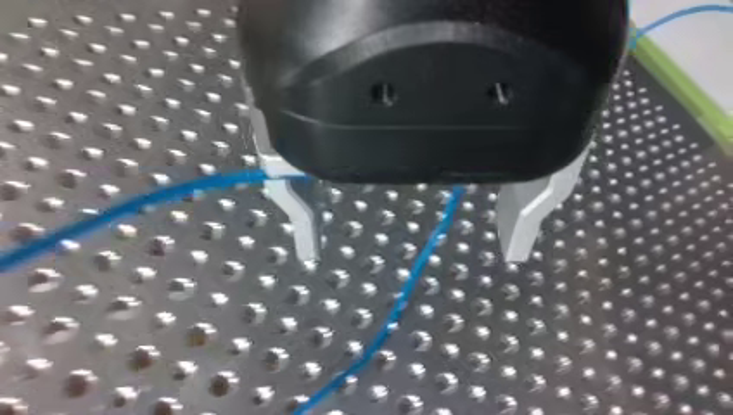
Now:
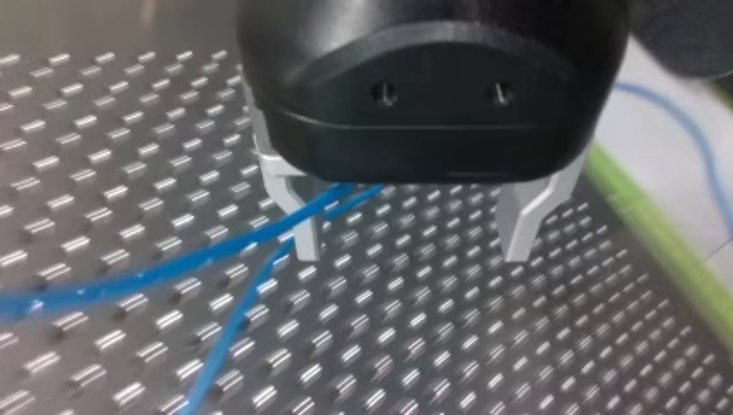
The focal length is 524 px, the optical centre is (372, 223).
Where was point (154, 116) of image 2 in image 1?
hidden
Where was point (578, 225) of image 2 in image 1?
[673, 142]
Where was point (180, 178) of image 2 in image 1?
hidden
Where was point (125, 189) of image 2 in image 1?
hidden
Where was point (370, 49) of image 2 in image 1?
moved
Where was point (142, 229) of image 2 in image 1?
hidden
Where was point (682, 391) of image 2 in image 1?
out of view
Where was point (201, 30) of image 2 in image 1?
out of view
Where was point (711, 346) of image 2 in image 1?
out of view
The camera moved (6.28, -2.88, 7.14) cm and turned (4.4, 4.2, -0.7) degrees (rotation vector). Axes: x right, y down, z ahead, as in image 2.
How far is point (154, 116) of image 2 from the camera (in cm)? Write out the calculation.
In image 1: hidden, so can't triangulate
Depth by eye ~ 24.7 cm
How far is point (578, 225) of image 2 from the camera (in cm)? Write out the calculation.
In image 1: (673, 142)
Lens distortion: small
Corrected for the turn = (673, 142) rotated by (-4.4, -4.2, 0.7) degrees = (622, 188)
Shift in x = 622 - 578 = 44 px
Pixels from centre = 622 - 372 = 250 px
Depth = (focal length * move right - pixels from centre * move ahead) / shift = (524 * 6.28 - 250 * 7.14) / 44 = (3290.72 - 1785) / 44 = 1505.72 / 44 = 34.2 cm
